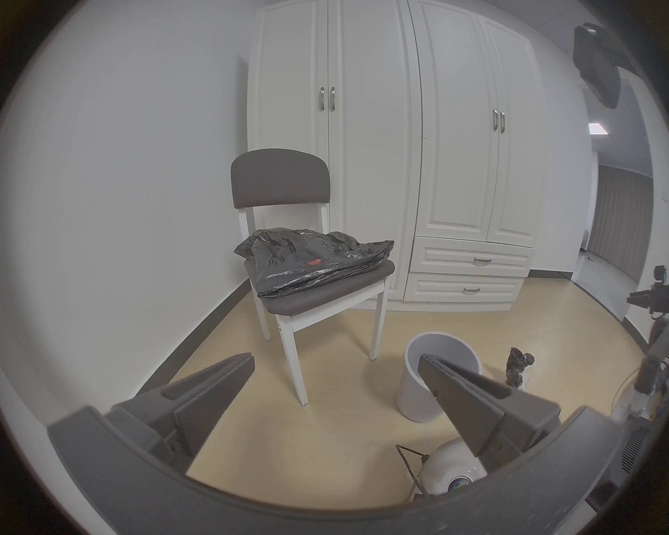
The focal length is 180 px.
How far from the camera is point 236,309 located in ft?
3.321

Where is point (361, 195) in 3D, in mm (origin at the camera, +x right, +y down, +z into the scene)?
(121, -321, 760)

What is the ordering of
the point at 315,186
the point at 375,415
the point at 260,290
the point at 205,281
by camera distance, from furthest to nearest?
the point at 205,281, the point at 315,186, the point at 375,415, the point at 260,290

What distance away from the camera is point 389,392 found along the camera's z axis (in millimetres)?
558

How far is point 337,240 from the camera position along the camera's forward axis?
577mm

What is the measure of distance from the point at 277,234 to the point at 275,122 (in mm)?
591

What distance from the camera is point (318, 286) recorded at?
0.391 m

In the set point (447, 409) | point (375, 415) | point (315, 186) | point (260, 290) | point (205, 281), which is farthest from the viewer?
point (205, 281)

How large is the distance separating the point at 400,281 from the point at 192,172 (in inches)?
45.39

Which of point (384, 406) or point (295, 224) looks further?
point (295, 224)

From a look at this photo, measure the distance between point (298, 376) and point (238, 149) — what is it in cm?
125.3

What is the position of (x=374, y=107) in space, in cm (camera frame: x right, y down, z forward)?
(17.0, -67.1, 58.9)

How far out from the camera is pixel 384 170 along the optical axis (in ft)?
2.295

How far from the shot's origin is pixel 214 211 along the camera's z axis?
825 millimetres

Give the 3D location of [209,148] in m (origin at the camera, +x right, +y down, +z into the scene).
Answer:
(-0.628, -0.610, 0.697)

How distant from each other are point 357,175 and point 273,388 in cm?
92.2

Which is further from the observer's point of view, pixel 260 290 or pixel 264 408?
pixel 264 408

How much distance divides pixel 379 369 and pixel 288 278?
558mm

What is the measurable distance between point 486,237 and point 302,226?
934 mm

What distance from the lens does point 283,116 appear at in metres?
0.643

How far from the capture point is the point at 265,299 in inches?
13.88

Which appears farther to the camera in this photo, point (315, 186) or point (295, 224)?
point (295, 224)

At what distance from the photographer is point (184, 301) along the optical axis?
2.174ft
